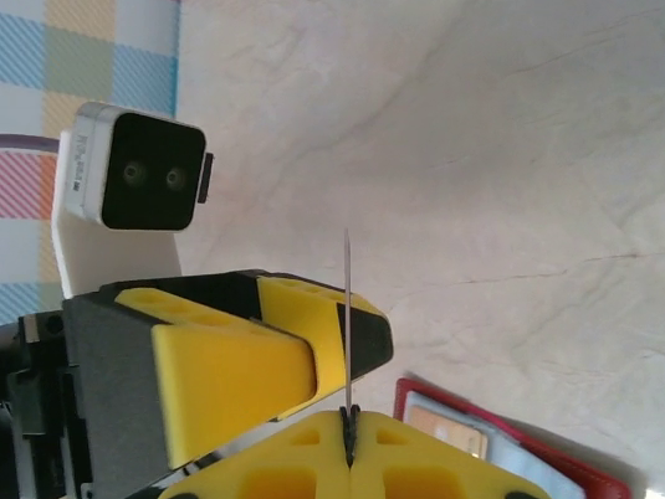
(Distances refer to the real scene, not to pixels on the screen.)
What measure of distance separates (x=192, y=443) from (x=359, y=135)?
316mm

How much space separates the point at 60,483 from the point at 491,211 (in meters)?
0.253

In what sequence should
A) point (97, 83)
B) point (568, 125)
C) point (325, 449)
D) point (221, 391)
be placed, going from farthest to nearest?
1. point (97, 83)
2. point (568, 125)
3. point (221, 391)
4. point (325, 449)

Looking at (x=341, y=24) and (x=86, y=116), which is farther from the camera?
(x=341, y=24)

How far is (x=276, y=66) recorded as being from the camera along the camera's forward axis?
1.637 feet

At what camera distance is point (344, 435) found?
7.9 cm

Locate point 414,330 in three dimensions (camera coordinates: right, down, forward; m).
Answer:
(0.059, 0.058, 0.347)

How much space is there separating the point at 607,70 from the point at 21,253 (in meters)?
0.706

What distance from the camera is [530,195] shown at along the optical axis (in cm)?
27.8

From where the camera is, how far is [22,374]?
0.155 metres

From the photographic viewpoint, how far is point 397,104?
363 millimetres

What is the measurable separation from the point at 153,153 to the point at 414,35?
24.3cm

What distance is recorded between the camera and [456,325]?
31.8 cm

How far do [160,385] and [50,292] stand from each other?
2.202 feet

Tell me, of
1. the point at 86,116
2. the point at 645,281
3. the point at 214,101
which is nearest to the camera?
the point at 86,116

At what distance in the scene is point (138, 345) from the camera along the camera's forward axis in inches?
4.84

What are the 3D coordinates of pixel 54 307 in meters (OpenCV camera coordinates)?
(-0.393, 0.082, 0.692)

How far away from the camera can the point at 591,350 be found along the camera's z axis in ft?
0.818

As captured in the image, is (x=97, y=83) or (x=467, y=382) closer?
(x=467, y=382)

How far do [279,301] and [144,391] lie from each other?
7.4cm

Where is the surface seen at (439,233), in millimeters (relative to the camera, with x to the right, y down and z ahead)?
(73, -10, 330)

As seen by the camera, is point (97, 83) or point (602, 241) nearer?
point (602, 241)

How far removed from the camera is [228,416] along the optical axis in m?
0.119
